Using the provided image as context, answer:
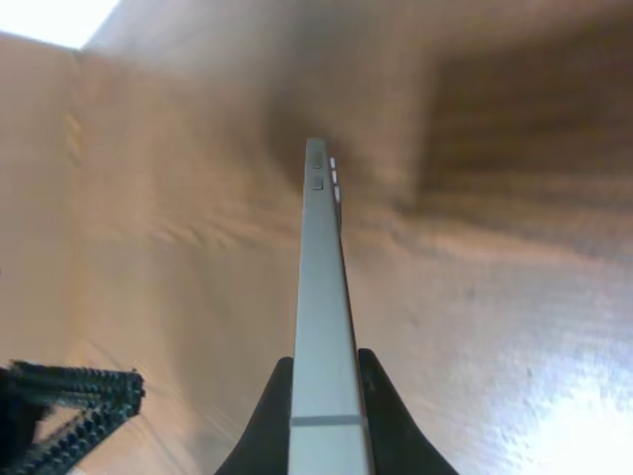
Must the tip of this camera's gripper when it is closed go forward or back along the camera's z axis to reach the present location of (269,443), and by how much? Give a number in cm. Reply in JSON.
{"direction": "back", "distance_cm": 3.3}

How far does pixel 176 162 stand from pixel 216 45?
13.6 centimetres

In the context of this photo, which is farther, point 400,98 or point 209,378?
point 209,378

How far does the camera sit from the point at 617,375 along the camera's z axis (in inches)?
6.42

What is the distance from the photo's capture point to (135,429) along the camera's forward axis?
58.8cm

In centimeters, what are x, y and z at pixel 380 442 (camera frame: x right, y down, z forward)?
(0.9, 3.0, 6.2)

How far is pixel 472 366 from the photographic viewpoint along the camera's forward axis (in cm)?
20.8

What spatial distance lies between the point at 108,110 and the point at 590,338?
0.69 meters

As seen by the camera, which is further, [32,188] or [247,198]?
[32,188]

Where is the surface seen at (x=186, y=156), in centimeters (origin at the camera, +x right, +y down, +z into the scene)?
(-13.6, -8.5, 44.7)

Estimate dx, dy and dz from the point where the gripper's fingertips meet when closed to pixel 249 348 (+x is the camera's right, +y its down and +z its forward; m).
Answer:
(-0.055, 0.059, 0.265)

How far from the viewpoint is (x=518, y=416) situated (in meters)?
0.19

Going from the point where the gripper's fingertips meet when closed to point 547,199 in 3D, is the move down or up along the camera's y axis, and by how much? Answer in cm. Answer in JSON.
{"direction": "up", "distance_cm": 5.0}

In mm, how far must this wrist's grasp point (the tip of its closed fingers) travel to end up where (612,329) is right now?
134

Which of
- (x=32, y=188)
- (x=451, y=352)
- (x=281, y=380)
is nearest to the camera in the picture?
(x=281, y=380)

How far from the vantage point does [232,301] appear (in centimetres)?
37.9

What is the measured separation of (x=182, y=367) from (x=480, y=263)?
366mm

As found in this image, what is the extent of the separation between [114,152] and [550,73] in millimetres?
606

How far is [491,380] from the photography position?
0.20m

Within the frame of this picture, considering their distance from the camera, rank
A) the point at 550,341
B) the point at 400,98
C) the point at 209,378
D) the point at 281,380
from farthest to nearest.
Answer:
the point at 209,378 > the point at 400,98 > the point at 550,341 > the point at 281,380

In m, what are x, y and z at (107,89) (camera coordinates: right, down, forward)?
(-0.323, -0.229, 0.654)

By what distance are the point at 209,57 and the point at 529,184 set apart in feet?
1.08

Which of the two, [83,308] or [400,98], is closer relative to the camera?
[400,98]

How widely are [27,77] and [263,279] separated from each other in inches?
27.53

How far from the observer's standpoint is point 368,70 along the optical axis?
255 mm

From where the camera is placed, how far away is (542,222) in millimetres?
183

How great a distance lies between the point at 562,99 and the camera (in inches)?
6.92
